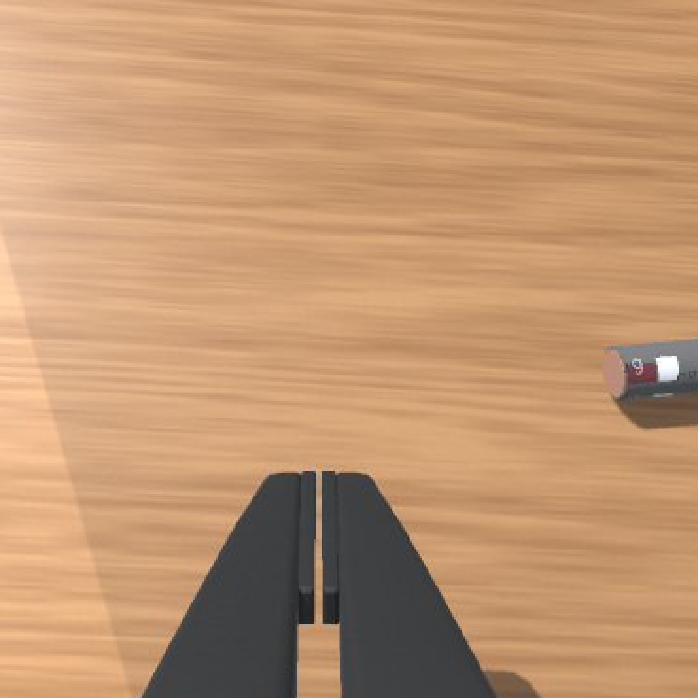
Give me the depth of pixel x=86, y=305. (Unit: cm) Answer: 17.5
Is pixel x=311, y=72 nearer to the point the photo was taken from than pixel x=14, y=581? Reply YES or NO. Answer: NO
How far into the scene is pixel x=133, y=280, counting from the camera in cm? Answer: 17.8
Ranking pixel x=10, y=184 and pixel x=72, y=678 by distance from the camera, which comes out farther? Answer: pixel x=10, y=184
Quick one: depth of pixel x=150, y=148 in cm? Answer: 18.7
